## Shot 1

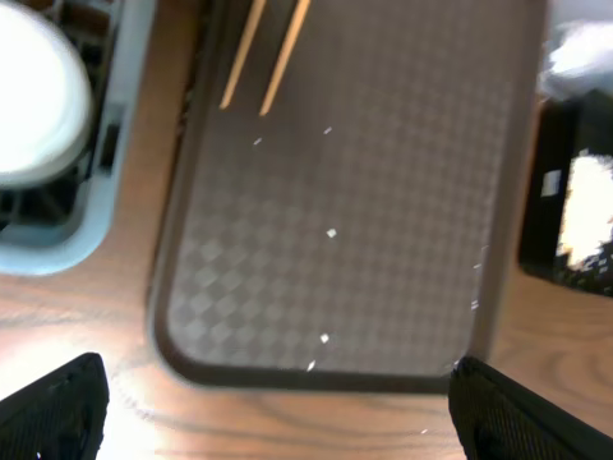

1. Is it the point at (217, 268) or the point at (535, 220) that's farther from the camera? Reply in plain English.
Farther: the point at (535, 220)
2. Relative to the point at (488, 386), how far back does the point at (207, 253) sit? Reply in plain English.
About 7 in.
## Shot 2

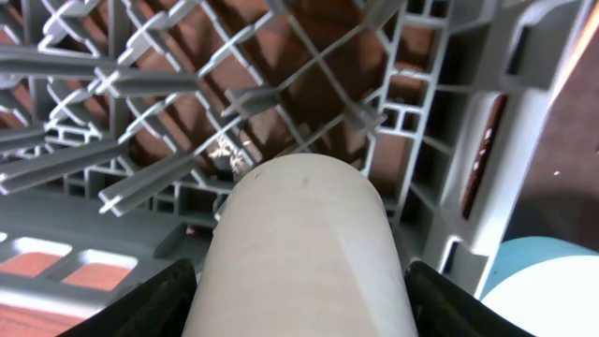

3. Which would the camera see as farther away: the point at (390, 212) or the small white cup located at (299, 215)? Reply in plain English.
Looks like the point at (390, 212).
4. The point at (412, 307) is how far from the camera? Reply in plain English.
It's about 4 in away.
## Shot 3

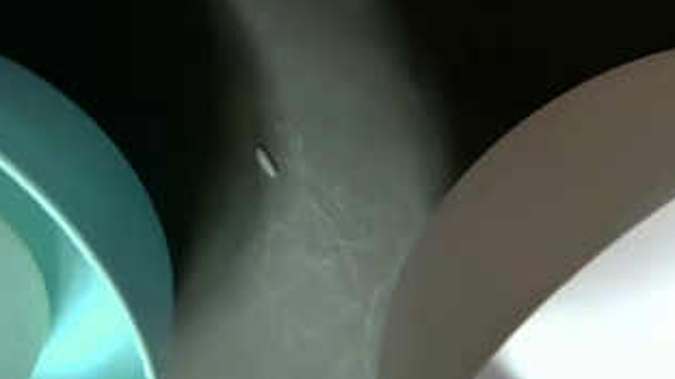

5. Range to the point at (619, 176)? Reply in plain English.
Maybe 3 in.
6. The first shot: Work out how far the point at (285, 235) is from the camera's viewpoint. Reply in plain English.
11 in.
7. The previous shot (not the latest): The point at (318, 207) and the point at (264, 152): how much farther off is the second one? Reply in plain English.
Estimated 5 in.
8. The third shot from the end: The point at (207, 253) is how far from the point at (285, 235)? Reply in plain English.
I get 2 in.
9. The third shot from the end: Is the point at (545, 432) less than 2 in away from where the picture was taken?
No.
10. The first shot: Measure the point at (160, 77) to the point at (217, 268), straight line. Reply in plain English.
approx 5 in
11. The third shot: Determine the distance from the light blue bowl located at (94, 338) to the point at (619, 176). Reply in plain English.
Roughly 5 in in a straight line.
